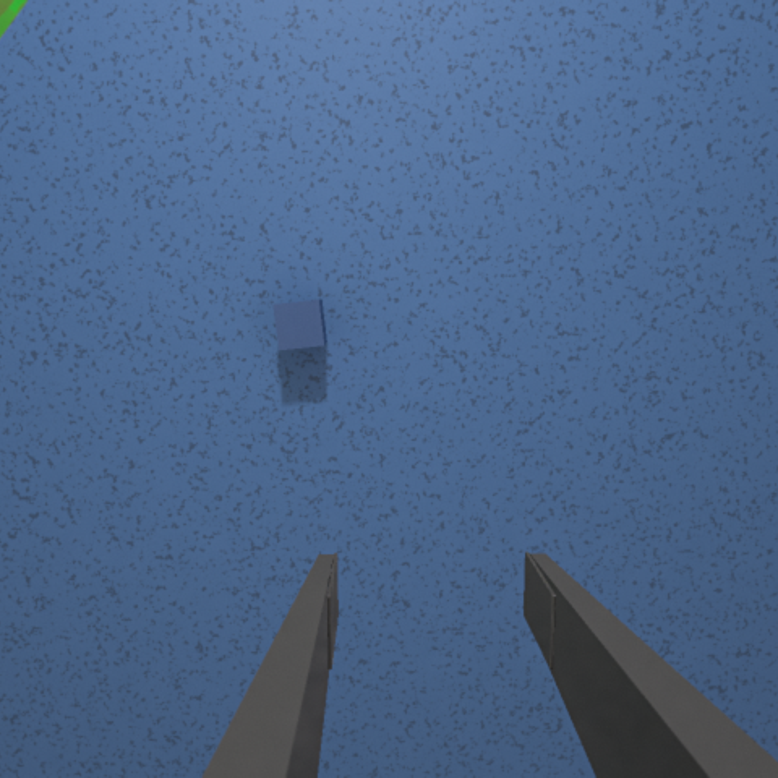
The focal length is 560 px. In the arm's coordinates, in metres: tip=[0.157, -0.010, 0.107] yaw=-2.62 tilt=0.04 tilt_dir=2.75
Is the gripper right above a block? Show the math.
Block: pixel (300, 324)
Going straight down, the gripper lands at: (390, 419)
Error right in the image ≈ -0.049 m
Error up in the image ≈ 0.058 m
Image right, in the arm's axes = (cos(yaw), sin(yaw)) = (cos(-2.62), sin(-2.62)) = (-0.867, -0.498)
Image up, in the arm's axes = (-sin(yaw), cos(yaw)) = (0.498, -0.867)
Move = error right · image right + error up · image up = -0.049 · (-0.867, -0.498) + 0.058 · (0.498, -0.867) = (0.071, -0.026) m
Goal = tip + move = (0.157, -0.010) + (0.071, -0.026) = (0.228, -0.036) m
Distance to move = √(0.071² + (-0.026)²) = 0.076 m
Lined up (within 0.02 m)? 0.076 ≥ 0.02, so no
